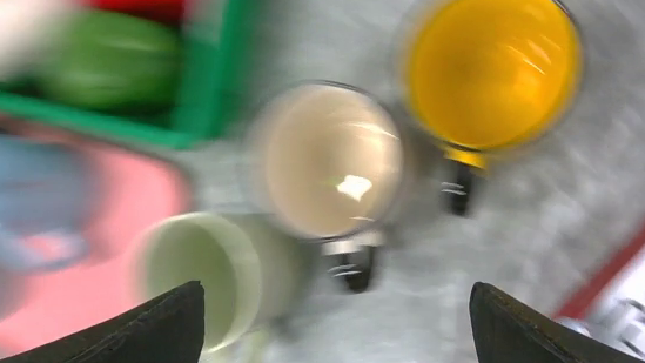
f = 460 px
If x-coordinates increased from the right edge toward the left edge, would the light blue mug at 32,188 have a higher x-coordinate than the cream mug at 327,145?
Yes.
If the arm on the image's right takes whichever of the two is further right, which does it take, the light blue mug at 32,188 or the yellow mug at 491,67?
The yellow mug.
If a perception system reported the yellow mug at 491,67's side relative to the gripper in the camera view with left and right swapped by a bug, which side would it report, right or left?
Left.
